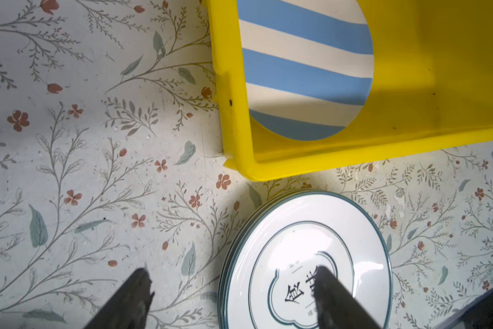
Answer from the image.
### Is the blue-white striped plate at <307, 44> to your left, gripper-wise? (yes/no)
No.

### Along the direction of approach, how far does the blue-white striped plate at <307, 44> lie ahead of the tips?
24.6 cm.

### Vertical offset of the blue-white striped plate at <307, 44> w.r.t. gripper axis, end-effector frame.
Up: 5.6 cm.

